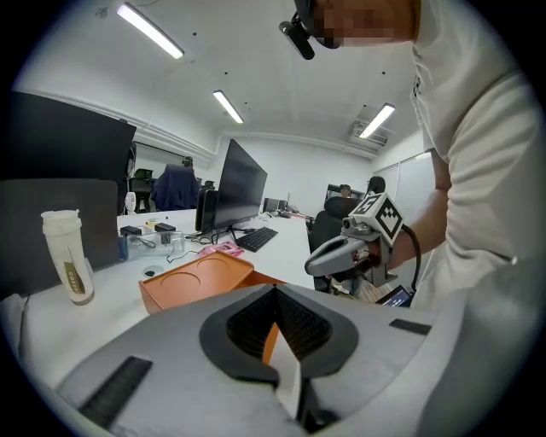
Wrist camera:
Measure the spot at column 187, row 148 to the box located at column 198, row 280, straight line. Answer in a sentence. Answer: The estimated distance from the box located at column 198, row 280 to the spot at column 187, row 148 is 4.24 metres.
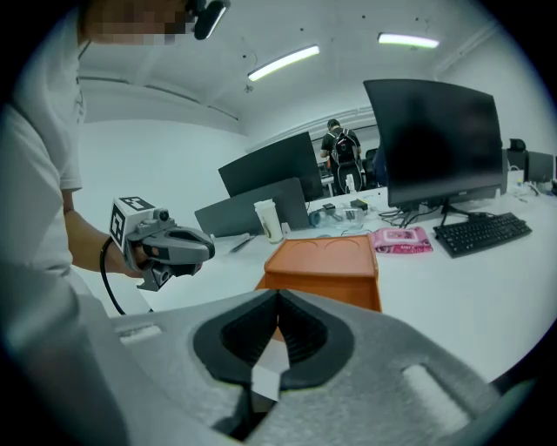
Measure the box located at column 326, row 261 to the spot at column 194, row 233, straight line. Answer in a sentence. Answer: The estimated distance from the spot at column 194, row 233 to the box located at column 326, row 261 is 0.27 metres.
